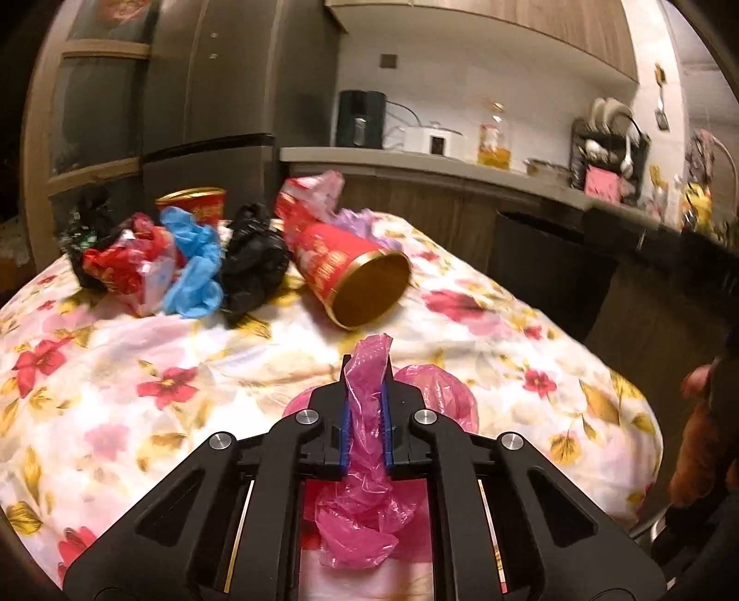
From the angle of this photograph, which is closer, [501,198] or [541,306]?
[541,306]

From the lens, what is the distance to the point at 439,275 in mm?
335

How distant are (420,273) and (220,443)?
0.290 meters

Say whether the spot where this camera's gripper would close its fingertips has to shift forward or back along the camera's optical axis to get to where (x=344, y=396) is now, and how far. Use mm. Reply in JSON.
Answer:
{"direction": "back", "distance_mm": 38}

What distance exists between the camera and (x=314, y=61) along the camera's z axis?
87.4 centimetres

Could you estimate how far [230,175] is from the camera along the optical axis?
2.671 ft

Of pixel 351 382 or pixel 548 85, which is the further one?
pixel 548 85

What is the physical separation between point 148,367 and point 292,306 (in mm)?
125

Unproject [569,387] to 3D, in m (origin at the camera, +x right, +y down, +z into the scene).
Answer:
(0.161, 0.073, 0.171)

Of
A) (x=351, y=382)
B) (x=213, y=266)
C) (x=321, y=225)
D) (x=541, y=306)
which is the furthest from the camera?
(x=541, y=306)

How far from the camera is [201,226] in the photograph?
0.262 m

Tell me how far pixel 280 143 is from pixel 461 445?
3.357 ft

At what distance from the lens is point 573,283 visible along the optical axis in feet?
0.928

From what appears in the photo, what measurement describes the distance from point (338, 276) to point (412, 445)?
12.7 centimetres

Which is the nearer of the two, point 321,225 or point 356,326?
point 356,326

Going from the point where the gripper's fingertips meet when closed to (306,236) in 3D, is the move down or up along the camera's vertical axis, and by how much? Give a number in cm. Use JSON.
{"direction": "up", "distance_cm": 8.3}

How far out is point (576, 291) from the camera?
0.939 feet

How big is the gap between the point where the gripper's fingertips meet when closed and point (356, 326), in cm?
8.1

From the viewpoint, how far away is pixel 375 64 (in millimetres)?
1103

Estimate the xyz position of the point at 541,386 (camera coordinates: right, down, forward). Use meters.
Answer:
(0.131, 0.069, 0.173)

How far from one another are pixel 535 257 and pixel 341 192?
0.743 m

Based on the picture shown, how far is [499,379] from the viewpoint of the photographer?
0.592ft

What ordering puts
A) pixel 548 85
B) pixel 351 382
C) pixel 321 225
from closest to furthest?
1. pixel 351 382
2. pixel 321 225
3. pixel 548 85

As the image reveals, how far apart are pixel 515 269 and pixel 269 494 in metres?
0.376

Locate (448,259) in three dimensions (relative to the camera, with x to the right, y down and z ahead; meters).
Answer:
(0.122, -0.052, 0.404)

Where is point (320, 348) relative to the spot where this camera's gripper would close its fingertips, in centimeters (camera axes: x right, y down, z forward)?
(-3.1, 0.2, 5.7)

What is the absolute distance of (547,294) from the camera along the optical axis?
0.309m
